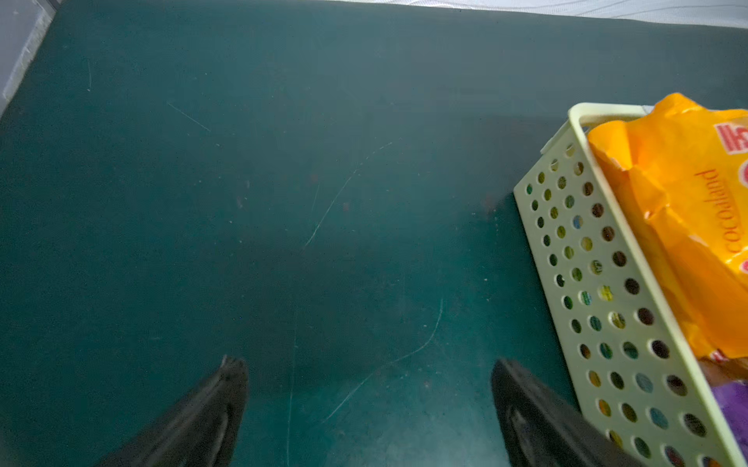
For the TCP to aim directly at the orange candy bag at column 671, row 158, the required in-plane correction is 16.4cm right and 5.5cm up.
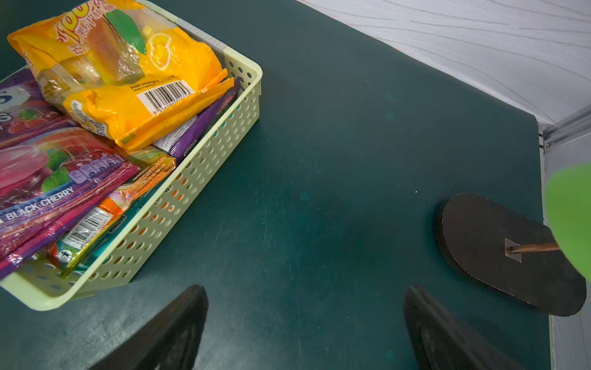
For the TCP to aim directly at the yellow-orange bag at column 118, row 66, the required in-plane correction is 18.2cm left and 9.1cm up.
